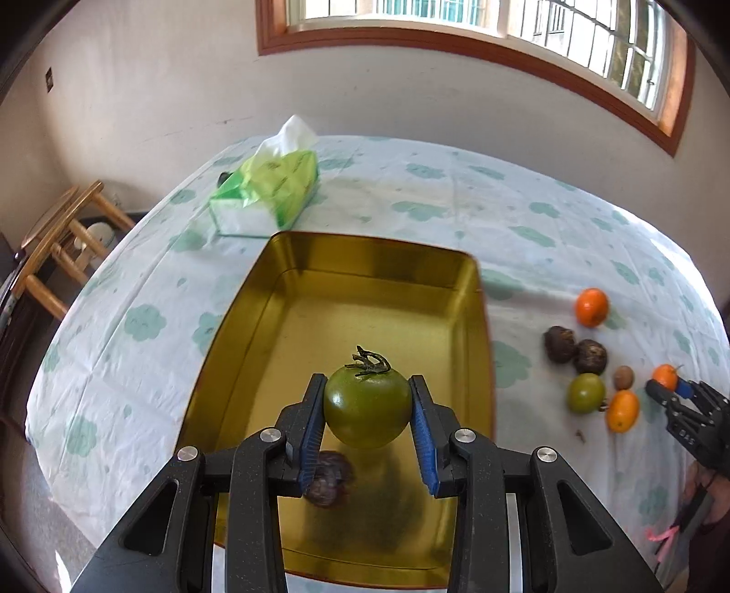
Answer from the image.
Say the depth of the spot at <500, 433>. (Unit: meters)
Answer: 0.178m
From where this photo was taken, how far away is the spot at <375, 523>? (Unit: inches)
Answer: 5.6in
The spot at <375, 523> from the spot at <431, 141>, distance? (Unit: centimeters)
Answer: 94.3cm
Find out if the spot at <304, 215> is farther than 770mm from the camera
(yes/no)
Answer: no
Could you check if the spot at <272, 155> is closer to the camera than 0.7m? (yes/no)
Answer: yes
